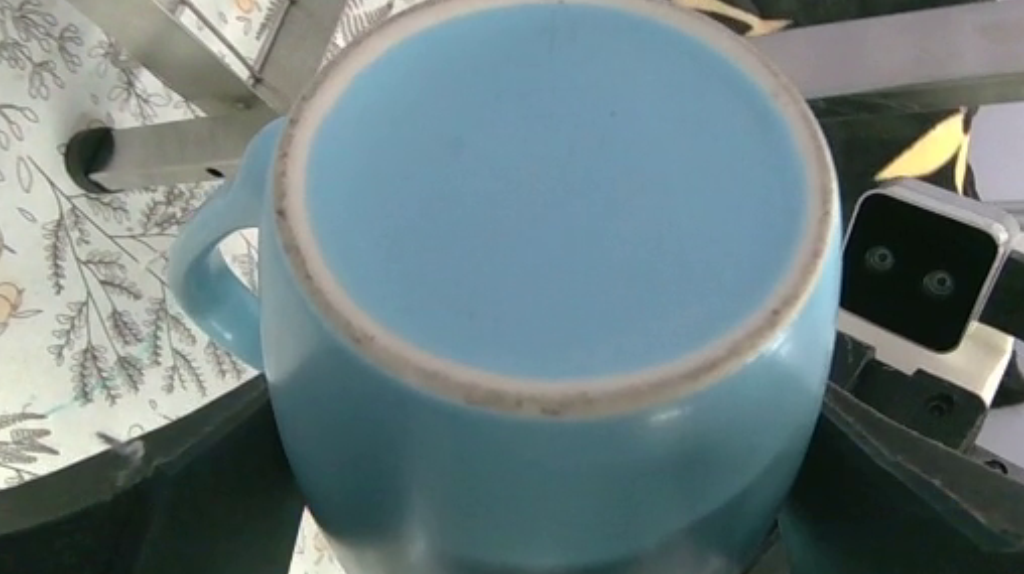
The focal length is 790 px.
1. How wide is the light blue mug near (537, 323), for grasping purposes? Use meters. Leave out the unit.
0.084
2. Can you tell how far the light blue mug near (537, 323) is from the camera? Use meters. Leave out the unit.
0.078
